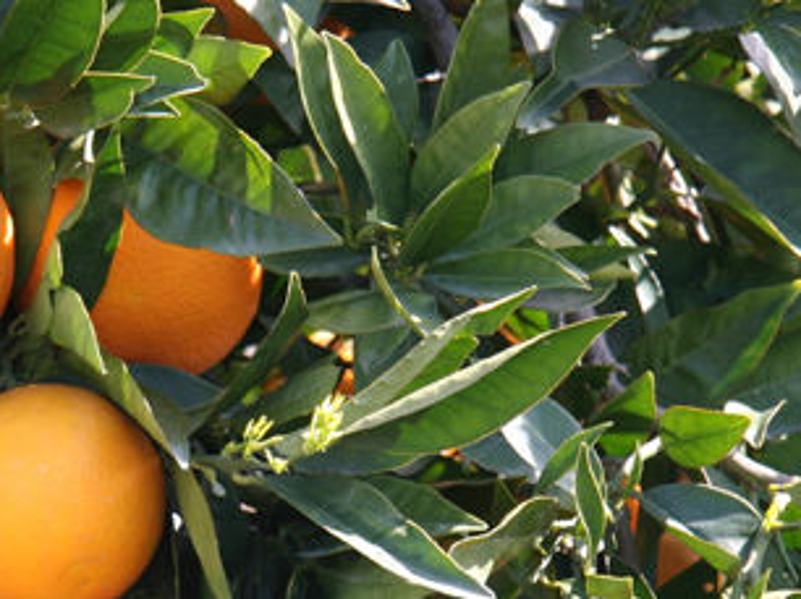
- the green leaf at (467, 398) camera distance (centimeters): 70.7
